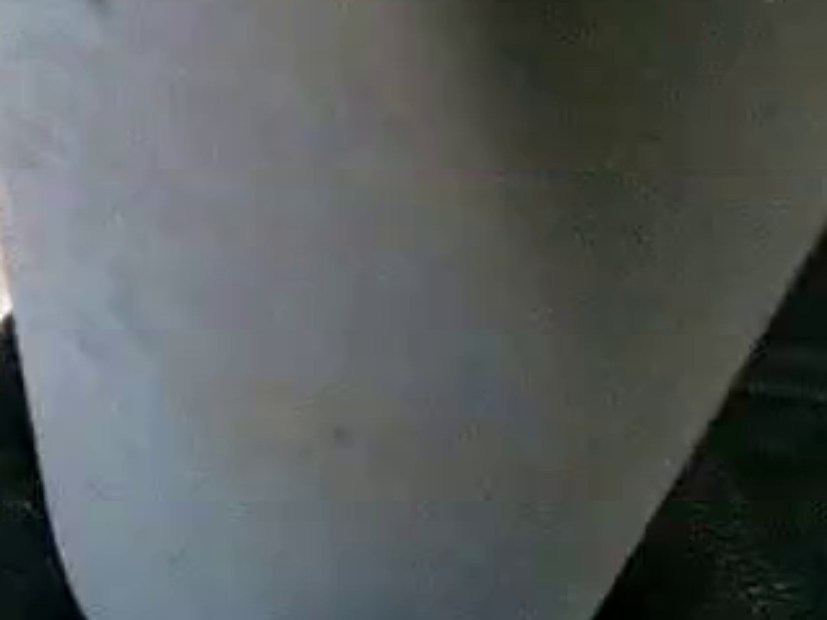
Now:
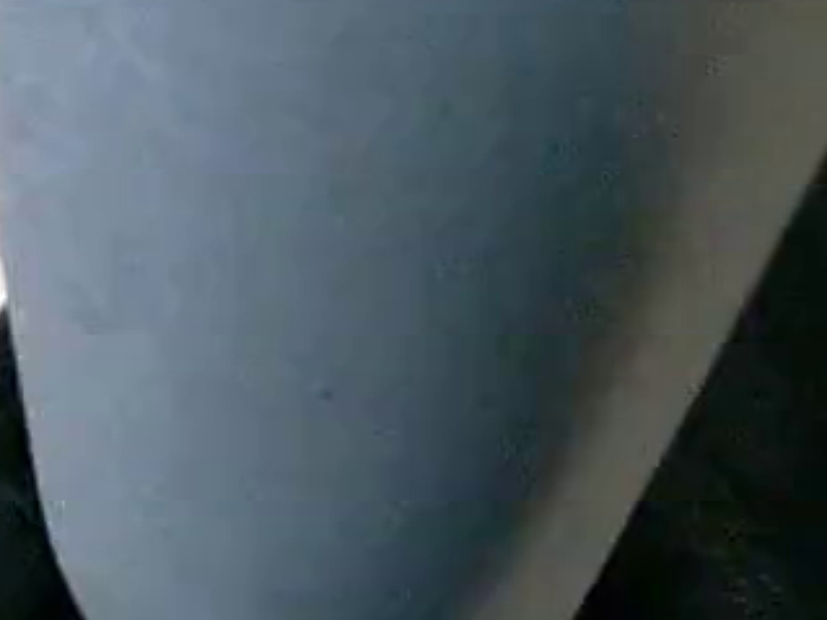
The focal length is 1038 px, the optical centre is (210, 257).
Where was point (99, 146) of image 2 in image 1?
moved
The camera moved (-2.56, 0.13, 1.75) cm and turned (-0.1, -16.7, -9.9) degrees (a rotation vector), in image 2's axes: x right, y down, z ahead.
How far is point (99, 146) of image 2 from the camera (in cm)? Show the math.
Same point in image 1: it moved, so can't triangulate
Estimated depth ≈ 4.9 cm
